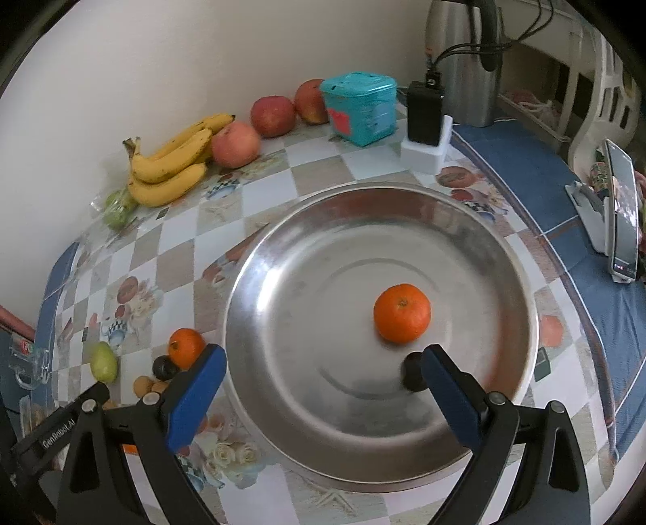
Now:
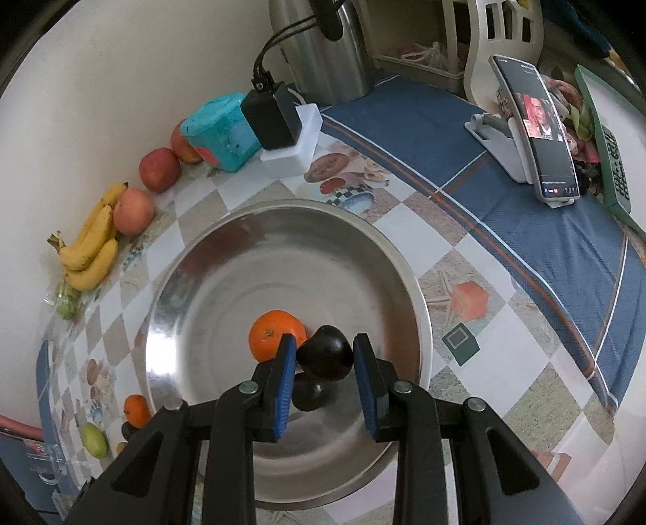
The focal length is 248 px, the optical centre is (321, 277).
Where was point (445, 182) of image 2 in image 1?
[547, 230]
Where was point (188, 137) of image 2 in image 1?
[330, 96]
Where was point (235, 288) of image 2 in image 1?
[355, 253]
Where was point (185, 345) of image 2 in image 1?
[279, 292]
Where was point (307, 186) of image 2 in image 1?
[439, 187]
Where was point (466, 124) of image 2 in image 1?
[567, 187]
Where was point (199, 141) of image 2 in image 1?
[342, 104]
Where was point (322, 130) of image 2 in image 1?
[451, 143]
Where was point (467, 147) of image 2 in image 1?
[562, 206]
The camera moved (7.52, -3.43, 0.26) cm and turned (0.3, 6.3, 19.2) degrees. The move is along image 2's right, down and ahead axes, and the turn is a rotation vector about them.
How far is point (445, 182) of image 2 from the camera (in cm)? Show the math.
Same point in image 1: (547, 230)
Lens distortion: too large to triangulate
Estimated depth ~ 20.2 cm
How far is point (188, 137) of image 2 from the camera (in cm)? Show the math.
Same point in image 1: (330, 96)
Lens distortion: too large to triangulate
Estimated depth ~ 23.7 cm
